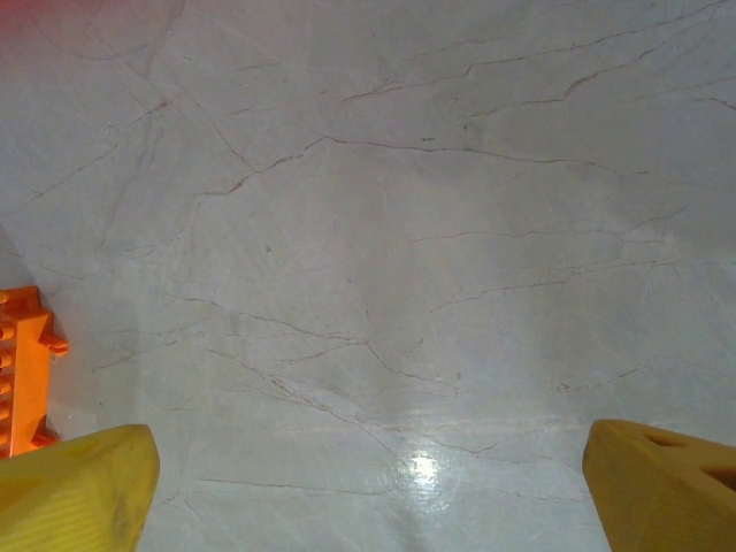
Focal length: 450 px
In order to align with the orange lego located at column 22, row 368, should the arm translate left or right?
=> Left
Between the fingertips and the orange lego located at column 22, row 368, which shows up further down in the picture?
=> The fingertips
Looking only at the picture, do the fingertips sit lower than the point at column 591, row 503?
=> No
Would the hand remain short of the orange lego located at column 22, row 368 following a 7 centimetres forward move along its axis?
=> Yes
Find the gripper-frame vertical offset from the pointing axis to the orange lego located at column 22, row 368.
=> Down by 7.9 centimetres
